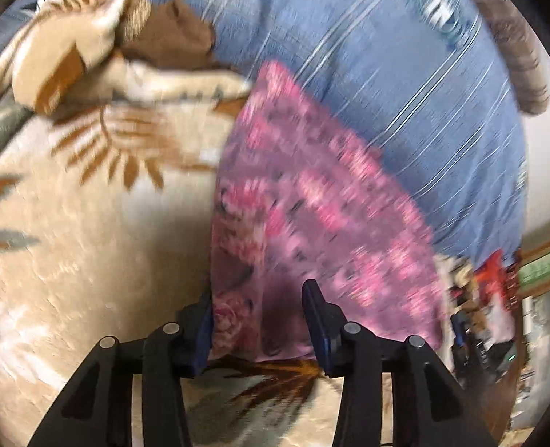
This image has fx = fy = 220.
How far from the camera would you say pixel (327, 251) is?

roughly 18.4 cm

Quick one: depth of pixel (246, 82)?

roughly 21.6 cm

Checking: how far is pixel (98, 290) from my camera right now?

roughly 9.7 cm

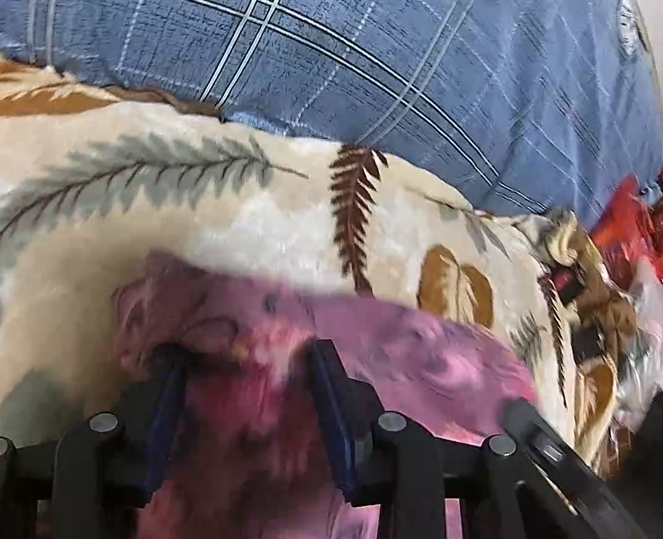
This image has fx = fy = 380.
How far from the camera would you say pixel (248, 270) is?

roughly 22.0 cm

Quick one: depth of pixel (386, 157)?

roughly 37.3 cm

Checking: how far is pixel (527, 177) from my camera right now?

roughly 48.4 cm

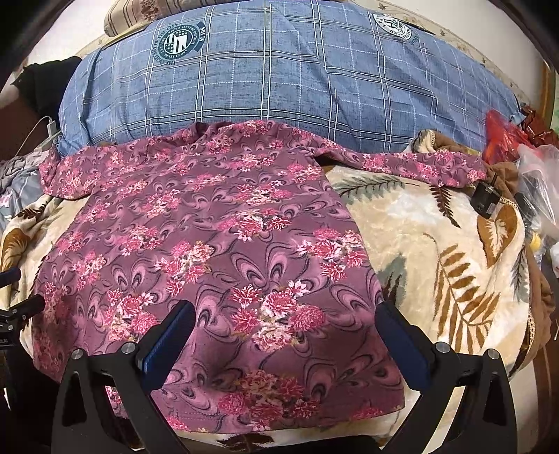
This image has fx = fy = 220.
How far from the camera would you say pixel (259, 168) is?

roughly 33.0 cm

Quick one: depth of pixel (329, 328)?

roughly 15.8 cm

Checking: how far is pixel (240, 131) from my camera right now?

roughly 40.7 cm

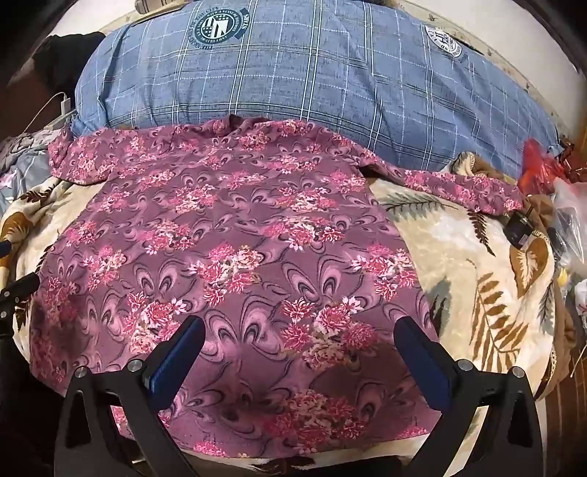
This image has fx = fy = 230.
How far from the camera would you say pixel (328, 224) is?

roughly 22.4 cm

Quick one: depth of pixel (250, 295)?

roughly 17.0 cm

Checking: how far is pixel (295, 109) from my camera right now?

roughly 40.4 cm

